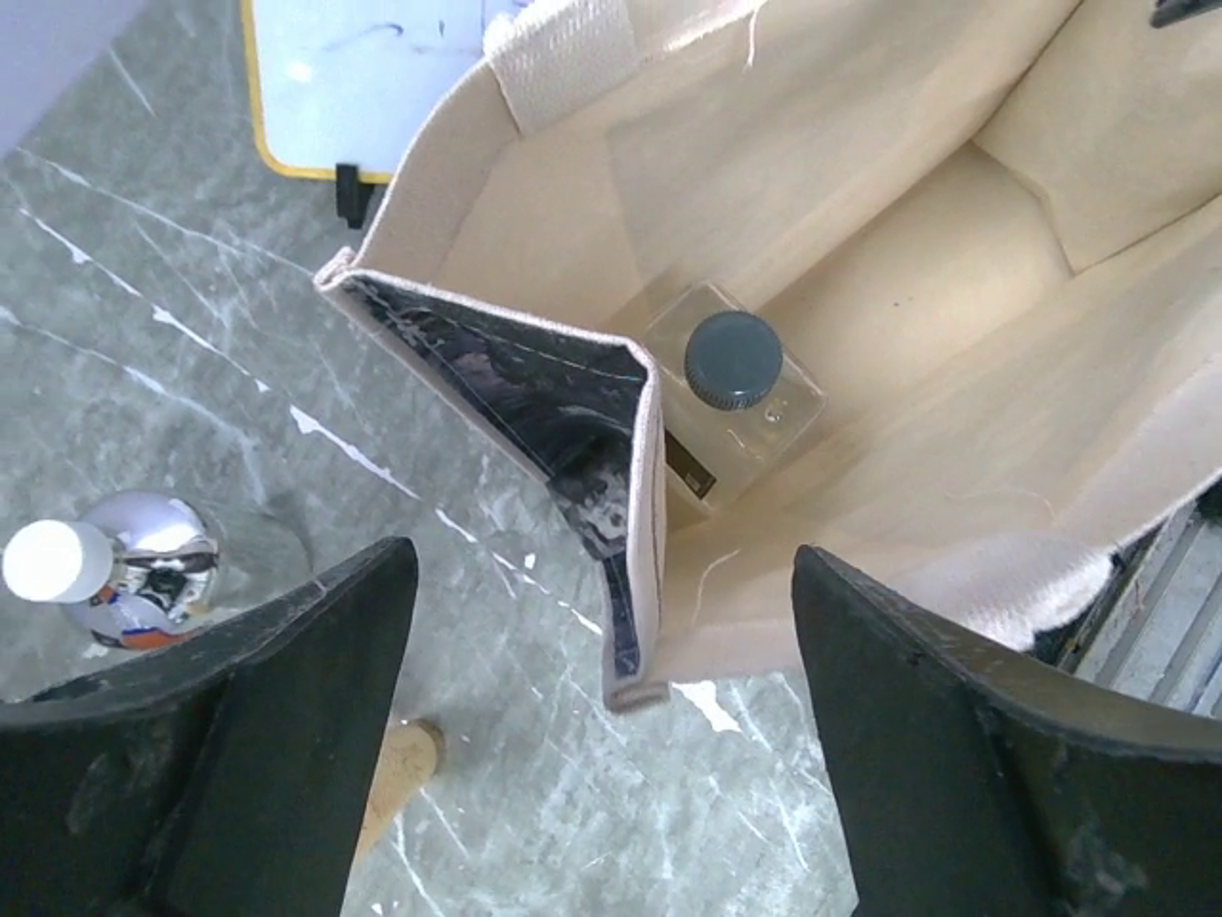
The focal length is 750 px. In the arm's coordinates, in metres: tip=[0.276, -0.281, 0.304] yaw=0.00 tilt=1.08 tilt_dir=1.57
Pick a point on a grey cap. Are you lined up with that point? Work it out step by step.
Grey cap: pixel (732, 362)
Where the gripper would land if lowered vertically: (616, 562)
Gap right in the picture ≈ 0.041 m
Gap up in the picture ≈ 0.081 m
Picture right, in the arm's axes = (cos(yaw), sin(yaw)) = (cos(0.00), sin(0.00)) = (1.000, 0.000)
Picture up, in the arm's axes = (-sin(yaw), cos(yaw)) = (0.000, 1.000)
Move = gap right * picture right + gap up * picture up = 0.041 * (1.000, 0.000) + 0.081 * (0.000, 1.000) = (0.041, 0.081) m
New position = tip + move = (0.276, -0.281) + (0.041, 0.081) = (0.317, -0.200) m
Length of the move = sqrt(0.041^2 + 0.081^2) = 0.091 m
Lined up (within 0.02 m)? 0.091 >= 0.02, so no
